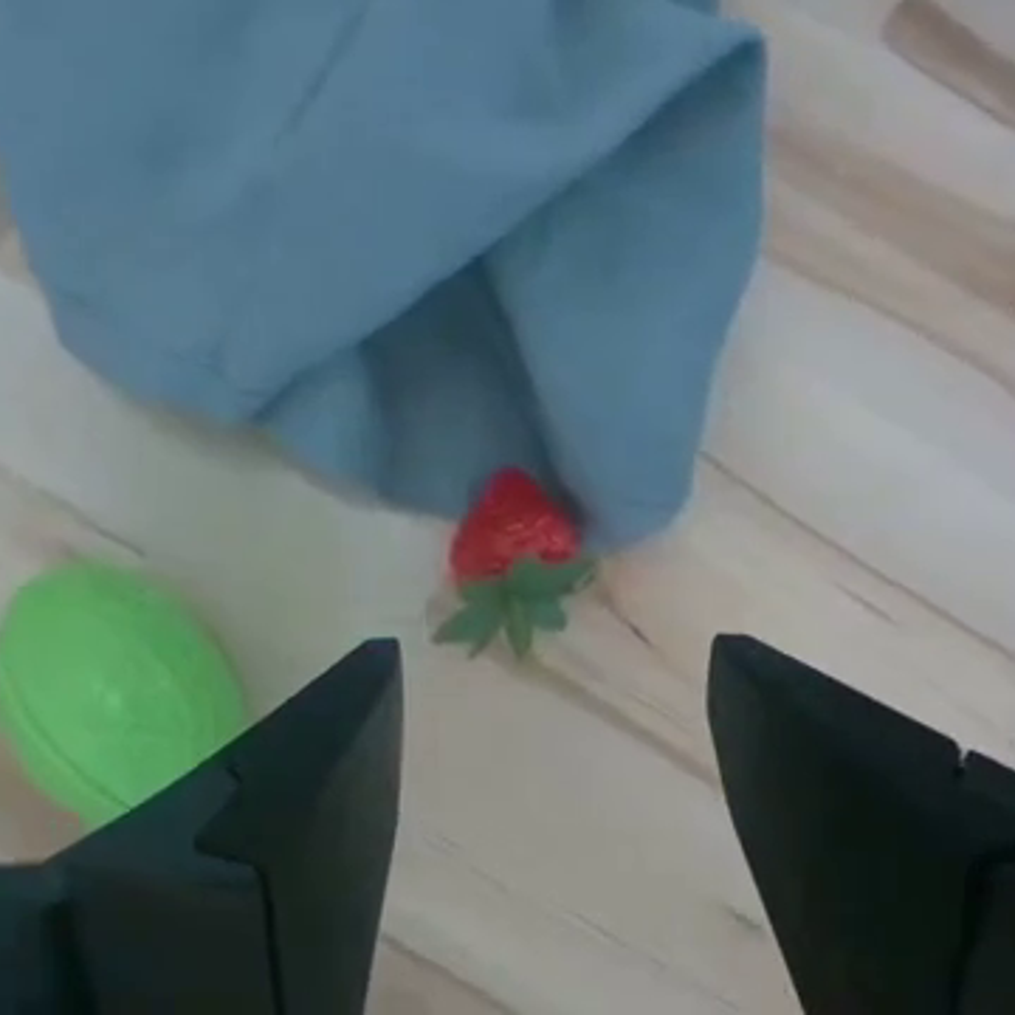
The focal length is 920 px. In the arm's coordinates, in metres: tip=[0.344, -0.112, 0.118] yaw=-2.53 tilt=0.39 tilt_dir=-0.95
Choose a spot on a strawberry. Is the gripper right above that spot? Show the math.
Strawberry: pixel (520, 565)
Spot straight below the gripper: (517, 606)
Gap right in the image ≈ 0.000 m
Gap up in the image ≈ 0.011 m
Image right, in the arm's axes = (cos(yaw), sin(yaw)) = (cos(-2.53), sin(-2.53)) = (-0.819, -0.574)
Image up, in the arm's axes = (-sin(yaw), cos(yaw)) = (0.574, -0.819)
Move = gap right × image right + gap up × image up = 0.000 × (-0.819, -0.574) + 0.011 × (0.574, -0.819) = (0.006, -0.009) m
Goal = tip + move = (0.344, -0.112) + (0.006, -0.009) = (0.350, -0.121) m
Distance to move = √(0.006² + (-0.009)²) = 0.011 m
Lined up (within 0.02 m)? 0.011 < 0.02, so yes
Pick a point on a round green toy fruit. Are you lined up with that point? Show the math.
Round green toy fruit: pixel (119, 709)
Spot straight below the gripper: (517, 606)
Gap right in the image ≈ -0.087 m
Gap up in the image ≈ -0.020 m
Image right, in the arm's axes = (cos(yaw), sin(yaw)) = (cos(-2.53), sin(-2.53)) = (-0.819, -0.574)
Image up, in the arm's axes = (-sin(yaw), cos(yaw)) = (0.574, -0.819)
Move = gap right × image right + gap up × image up = -0.087 × (-0.819, -0.574) + (-0.020) × (0.574, -0.819) = (0.060, 0.066) m
Goal = tip + move = (0.344, -0.112) + (0.060, 0.066) = (0.404, -0.046) m
Distance to move = √(0.060² + 0.066²) = 0.089 m
Lined up (within 0.02 m)? 0.089 ≥ 0.02, so no
